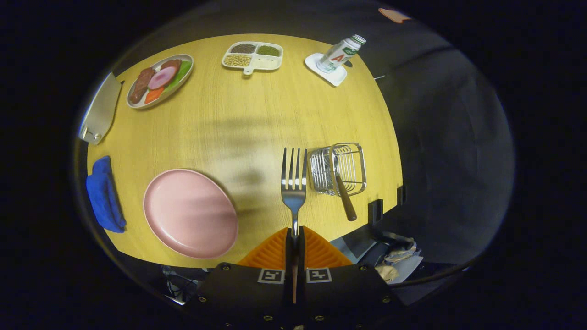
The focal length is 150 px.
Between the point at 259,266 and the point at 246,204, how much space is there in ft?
0.764

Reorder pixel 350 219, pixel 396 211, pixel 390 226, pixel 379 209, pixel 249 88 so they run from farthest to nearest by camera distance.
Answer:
1. pixel 390 226
2. pixel 396 211
3. pixel 379 209
4. pixel 249 88
5. pixel 350 219

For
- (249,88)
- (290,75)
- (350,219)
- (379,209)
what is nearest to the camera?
(350,219)

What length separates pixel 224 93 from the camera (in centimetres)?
27.6

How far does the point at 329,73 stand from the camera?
385 mm

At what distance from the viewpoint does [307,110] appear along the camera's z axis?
352 millimetres

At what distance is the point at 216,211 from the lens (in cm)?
25.6

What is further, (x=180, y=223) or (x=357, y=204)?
(x=357, y=204)

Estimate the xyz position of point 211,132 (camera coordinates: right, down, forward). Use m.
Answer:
(-0.178, -0.092, 0.267)

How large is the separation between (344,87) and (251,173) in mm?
425

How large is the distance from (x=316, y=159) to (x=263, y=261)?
0.251 metres

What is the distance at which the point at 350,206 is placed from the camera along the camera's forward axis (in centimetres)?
21.0

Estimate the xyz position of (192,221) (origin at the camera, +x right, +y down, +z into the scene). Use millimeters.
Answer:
(-214, 118, 236)

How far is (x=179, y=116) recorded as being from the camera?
0.235 m

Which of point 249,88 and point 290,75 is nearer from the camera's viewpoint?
point 249,88

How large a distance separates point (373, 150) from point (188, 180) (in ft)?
1.657

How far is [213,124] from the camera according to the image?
26.8cm

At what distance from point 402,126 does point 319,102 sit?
2.177 feet

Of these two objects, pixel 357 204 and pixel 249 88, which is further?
pixel 357 204

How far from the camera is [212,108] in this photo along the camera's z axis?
266mm

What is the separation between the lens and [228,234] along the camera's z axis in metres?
0.260

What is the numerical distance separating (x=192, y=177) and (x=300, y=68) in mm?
444

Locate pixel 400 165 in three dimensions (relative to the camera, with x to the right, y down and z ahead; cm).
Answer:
(42.1, -2.7, 51.0)
